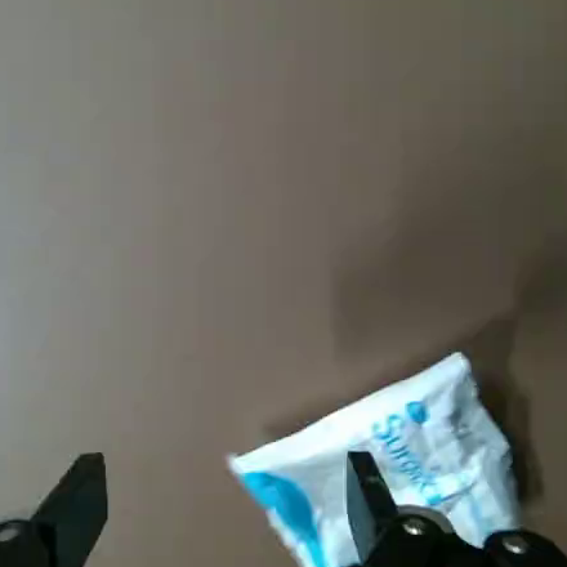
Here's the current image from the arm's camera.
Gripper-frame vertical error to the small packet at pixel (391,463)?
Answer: Down: 2.3cm.
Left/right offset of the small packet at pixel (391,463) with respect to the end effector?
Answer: Right: 6.4cm.
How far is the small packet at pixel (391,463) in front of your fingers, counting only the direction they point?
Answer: 4.7cm.
